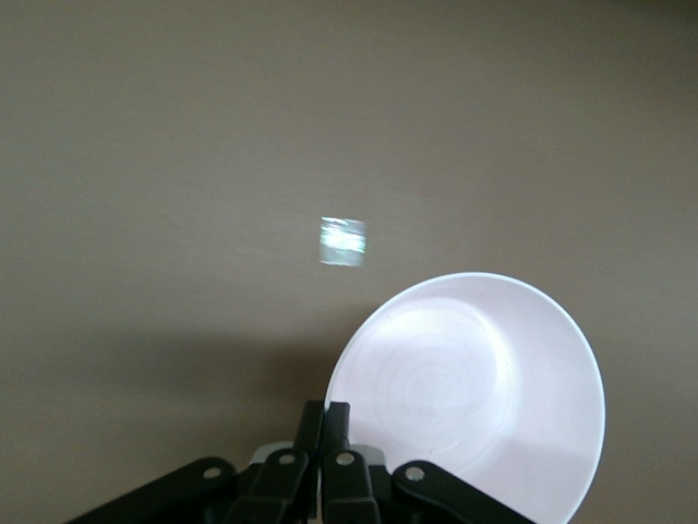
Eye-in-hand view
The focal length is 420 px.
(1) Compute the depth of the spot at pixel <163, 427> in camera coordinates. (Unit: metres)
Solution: Around 0.250 metres
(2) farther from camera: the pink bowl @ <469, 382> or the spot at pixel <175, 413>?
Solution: The spot at pixel <175, 413>
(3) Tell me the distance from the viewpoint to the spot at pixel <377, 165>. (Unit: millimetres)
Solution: Around 273 millimetres
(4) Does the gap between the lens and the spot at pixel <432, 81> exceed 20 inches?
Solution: No
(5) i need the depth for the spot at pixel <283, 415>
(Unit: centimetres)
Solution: Around 25.9 centimetres
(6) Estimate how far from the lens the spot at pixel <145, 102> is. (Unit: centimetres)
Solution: Around 25.7 centimetres
